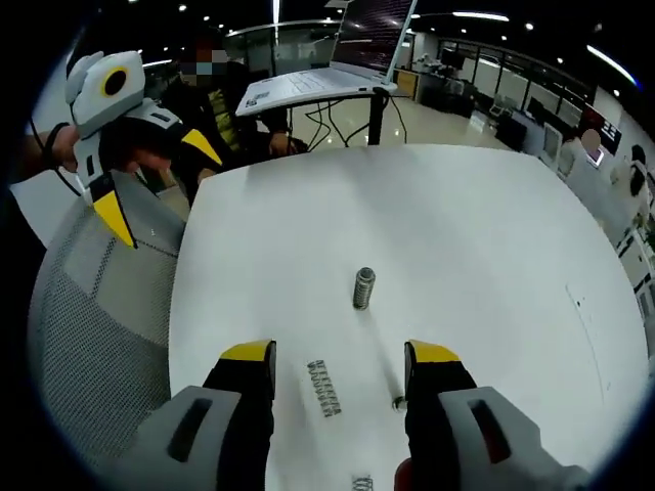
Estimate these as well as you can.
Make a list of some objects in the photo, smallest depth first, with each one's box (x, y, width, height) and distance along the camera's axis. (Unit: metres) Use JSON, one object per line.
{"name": "metal spring", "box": [307, 360, 35, 57], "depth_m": 0.154}
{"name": "metal spring", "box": [353, 267, 23, 43], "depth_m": 0.166}

